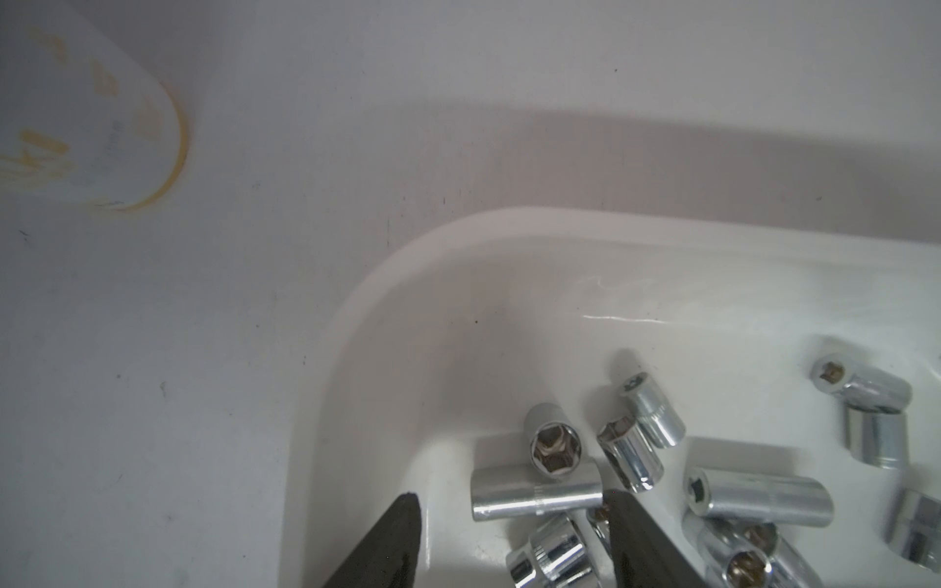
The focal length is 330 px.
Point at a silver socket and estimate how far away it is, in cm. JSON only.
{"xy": [723, 495], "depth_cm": 12.7}
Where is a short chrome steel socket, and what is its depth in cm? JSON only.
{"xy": [844, 378], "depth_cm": 13.2}
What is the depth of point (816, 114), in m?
0.14
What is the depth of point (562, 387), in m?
0.14
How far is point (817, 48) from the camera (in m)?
0.14
